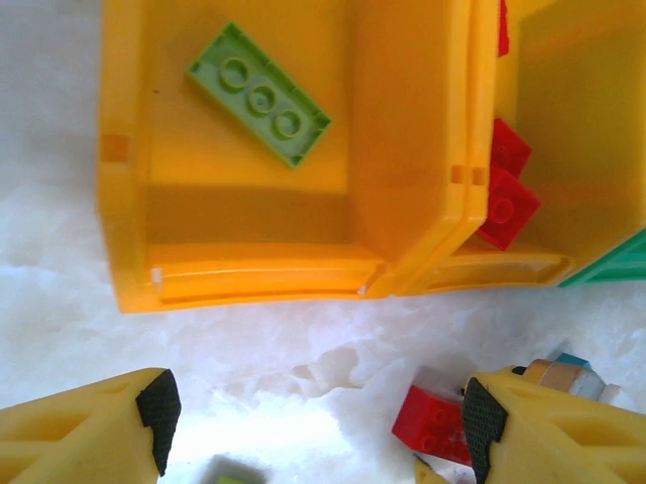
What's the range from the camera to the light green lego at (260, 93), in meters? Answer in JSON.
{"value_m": 0.186}
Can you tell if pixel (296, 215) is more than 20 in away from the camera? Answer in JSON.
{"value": false}
